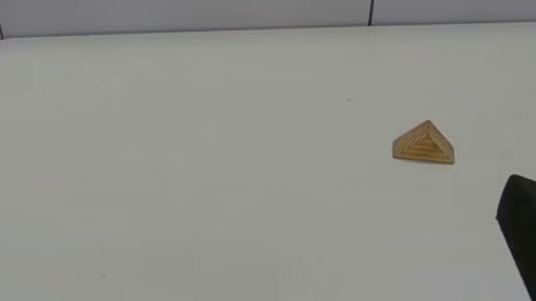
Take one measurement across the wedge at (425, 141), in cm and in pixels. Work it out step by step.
True size ≈ 4.3 cm
Endpoints: (395, 139), (451, 144)
Size in the image = √((451 − 395)² + (144 − 139)²) = 56 px
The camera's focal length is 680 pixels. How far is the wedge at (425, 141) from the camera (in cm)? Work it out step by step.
Depth = focal length × true size ÷ size in the image = 680 × 4.3 ÷ 56 = 52.2 cm
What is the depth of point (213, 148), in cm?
56.1
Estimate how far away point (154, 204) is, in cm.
50.7
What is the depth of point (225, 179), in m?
0.528
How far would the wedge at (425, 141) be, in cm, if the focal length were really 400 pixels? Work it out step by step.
Depth = focal length × true size ÷ size in the image = 400 × 4.3 ÷ 56 = 30.7 cm
